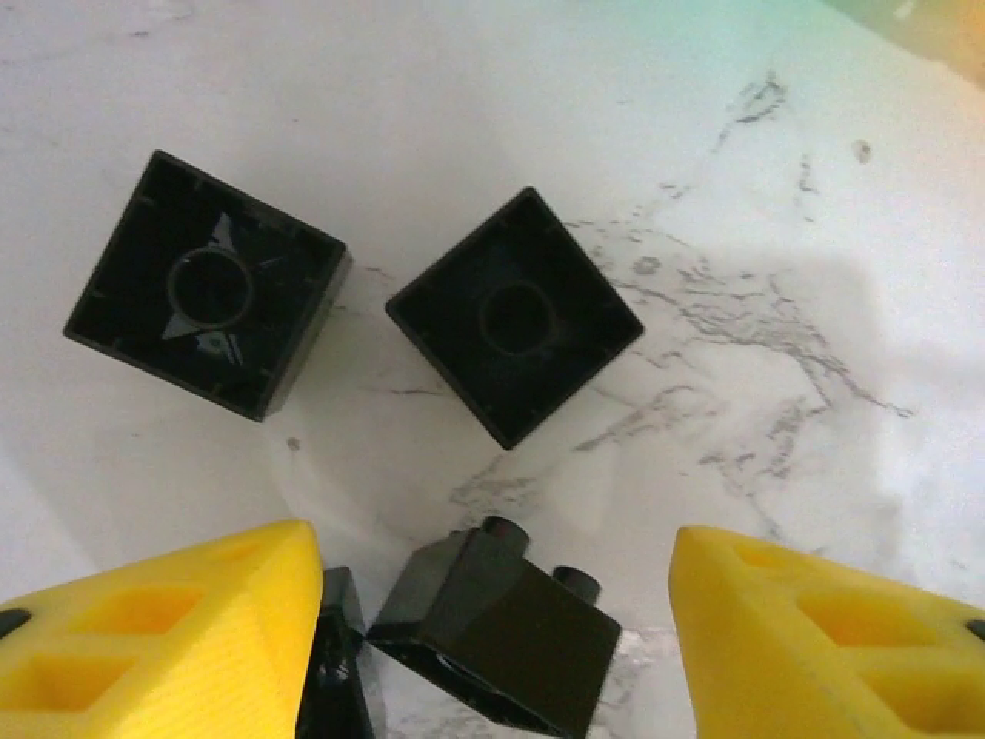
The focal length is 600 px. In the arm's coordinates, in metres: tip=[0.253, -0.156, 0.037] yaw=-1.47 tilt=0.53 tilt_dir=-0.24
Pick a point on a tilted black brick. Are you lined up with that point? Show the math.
Tilted black brick: at (493, 631)
Spot straight below the gripper: (494, 551)
Offset right in the image ~ -0.001 m
Offset up in the image ~ -0.011 m
Image right, in the arm's axes = (cos(yaw), sin(yaw)) = (cos(-1.47), sin(-1.47)) = (0.101, -0.995)
Image up, in the arm's axes = (-sin(yaw), cos(yaw)) = (0.995, 0.101)
Move = offset right * image right + offset up * image up = -0.001 * (0.101, -0.995) + (-0.011) * (0.995, 0.101) = (-0.011, 0.000) m
Target = tip + move = (0.253, -0.156) + (-0.011, 0.000) = (0.242, -0.156) m
Distance to move = sqrt((-0.011)**2 + 0.000**2) = 0.011 m
Lined up (within 0.02 m)? 0.011 < 0.02, so yes
